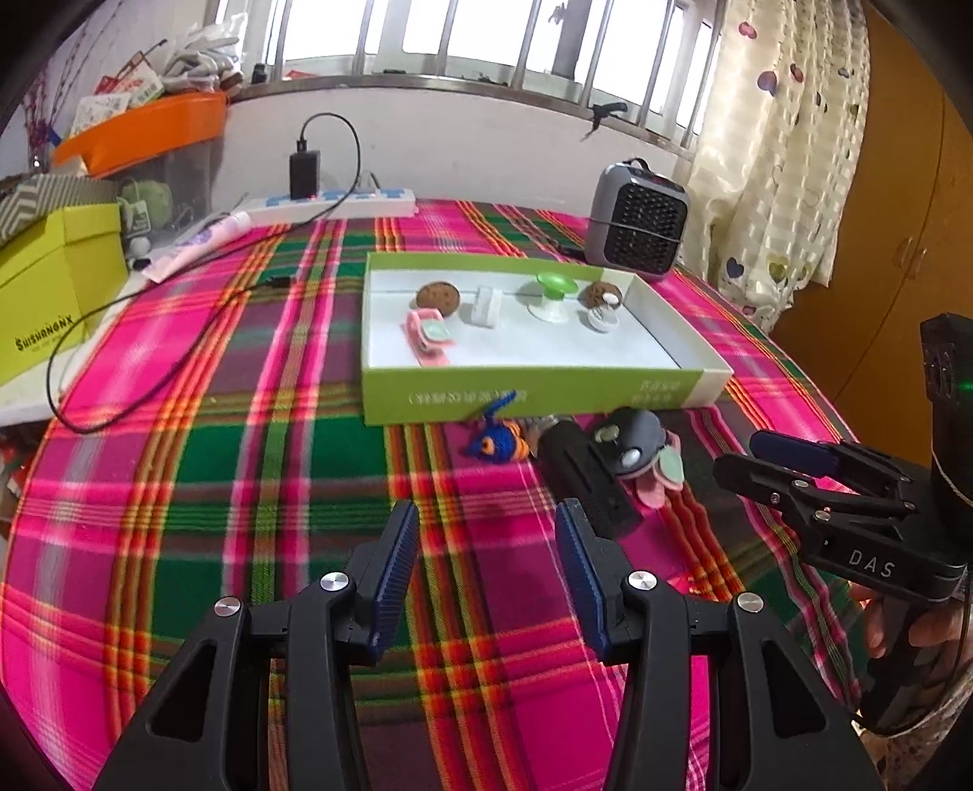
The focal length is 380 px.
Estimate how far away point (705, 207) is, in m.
0.634
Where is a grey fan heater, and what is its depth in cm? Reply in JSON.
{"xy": [640, 210], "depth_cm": 33.9}
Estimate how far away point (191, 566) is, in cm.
11.1
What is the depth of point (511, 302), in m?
0.297
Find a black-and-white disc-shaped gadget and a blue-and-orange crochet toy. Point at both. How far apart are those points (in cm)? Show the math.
Black-and-white disc-shaped gadget: pixel (630, 437), depth: about 17.7 cm
Blue-and-orange crochet toy: pixel (498, 443), depth: about 17.1 cm
Offset in the image plane: about 6.6 cm
Depth offset = 17.7 - 17.1 = 0.6 cm
Total distance = sqrt(offset in the image plane^2 + depth offset^2) = sqrt(6.6^2 + 0.6^2) = 6.6 cm
